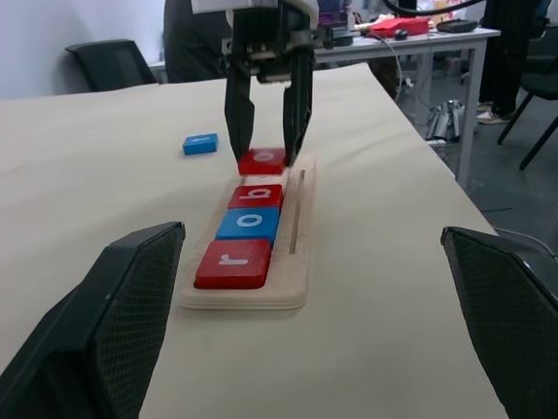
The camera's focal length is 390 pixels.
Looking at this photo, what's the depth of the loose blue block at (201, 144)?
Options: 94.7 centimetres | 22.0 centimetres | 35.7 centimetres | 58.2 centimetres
35.7 centimetres
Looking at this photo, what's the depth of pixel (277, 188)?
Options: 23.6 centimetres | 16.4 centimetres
23.6 centimetres
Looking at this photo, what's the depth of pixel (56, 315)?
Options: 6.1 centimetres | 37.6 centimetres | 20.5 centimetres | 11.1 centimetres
6.1 centimetres
